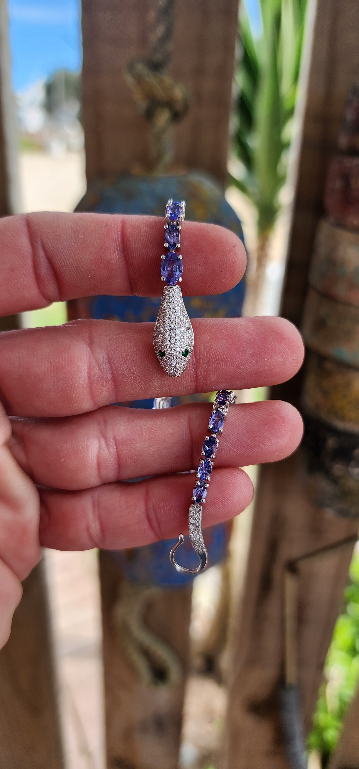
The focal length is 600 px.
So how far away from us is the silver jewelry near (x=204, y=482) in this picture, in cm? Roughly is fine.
13 centimeters

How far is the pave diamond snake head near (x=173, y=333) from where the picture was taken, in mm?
117 millimeters

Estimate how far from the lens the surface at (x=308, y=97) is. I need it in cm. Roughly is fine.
15 centimeters

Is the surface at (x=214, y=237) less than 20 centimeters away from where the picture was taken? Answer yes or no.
Yes

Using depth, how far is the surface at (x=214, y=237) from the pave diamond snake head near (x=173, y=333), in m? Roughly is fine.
0.02 meters

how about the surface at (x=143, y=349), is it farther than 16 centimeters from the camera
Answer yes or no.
No

